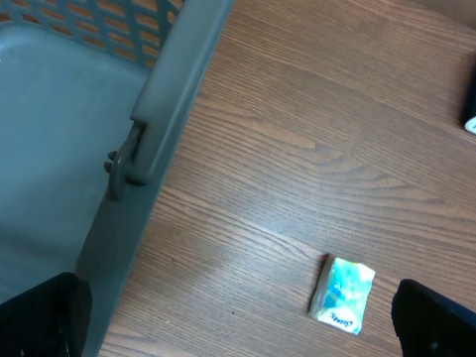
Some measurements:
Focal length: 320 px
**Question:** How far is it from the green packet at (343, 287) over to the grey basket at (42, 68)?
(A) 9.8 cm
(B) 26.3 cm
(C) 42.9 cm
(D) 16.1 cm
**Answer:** (C)

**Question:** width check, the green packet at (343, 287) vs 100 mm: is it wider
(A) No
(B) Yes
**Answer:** (A)

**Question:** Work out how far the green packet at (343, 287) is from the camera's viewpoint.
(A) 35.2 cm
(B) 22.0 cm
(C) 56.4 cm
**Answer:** (A)

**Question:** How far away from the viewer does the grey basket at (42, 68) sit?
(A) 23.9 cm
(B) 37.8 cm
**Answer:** (B)

